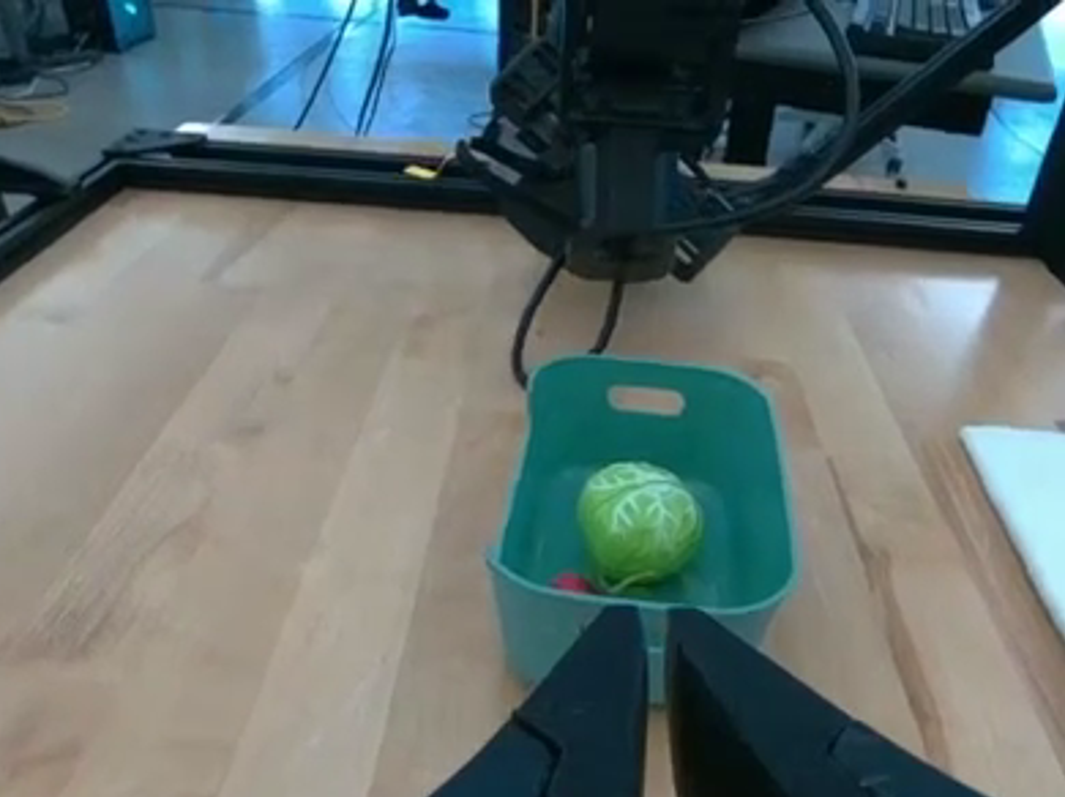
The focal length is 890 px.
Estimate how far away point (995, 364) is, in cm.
53.3
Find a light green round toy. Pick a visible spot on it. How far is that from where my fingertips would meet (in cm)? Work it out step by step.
Where the fingertips would meet: pixel (662, 655), depth ≈ 11.0 cm
Light green round toy: pixel (637, 503), depth ≈ 33.2 cm
Ahead = object depth − fingertip depth = 33.2 − 11.0 = 22.2 cm
Right of the fingertips ≈ 1.1 cm
Down from the fingertips ≈ -1.8 cm
Straight-line distance = √(ahead² + right² + down²) = √(22.2² + 1.1² + (-1.8)²) = 22.3 cm
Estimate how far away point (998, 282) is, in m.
0.637
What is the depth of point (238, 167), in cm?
67.2
